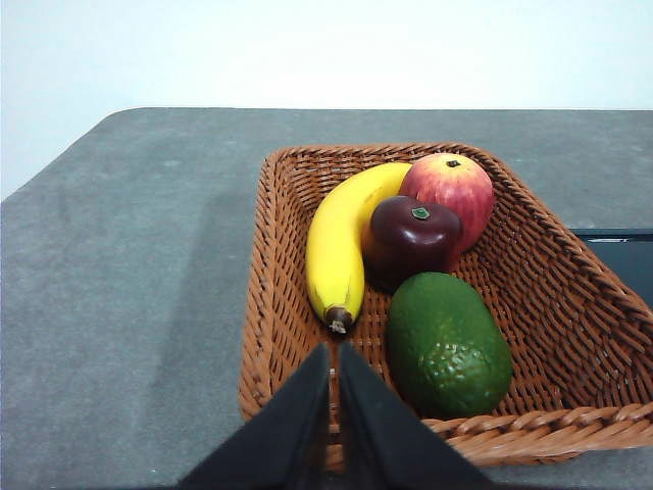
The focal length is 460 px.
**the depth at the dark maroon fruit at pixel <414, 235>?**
Approx. 10.9 in.

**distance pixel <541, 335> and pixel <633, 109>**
Approx. 25.1 in.

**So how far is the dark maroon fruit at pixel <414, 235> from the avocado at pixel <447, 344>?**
Approx. 3.2 in.

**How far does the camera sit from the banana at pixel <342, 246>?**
Approx. 11.3 in.

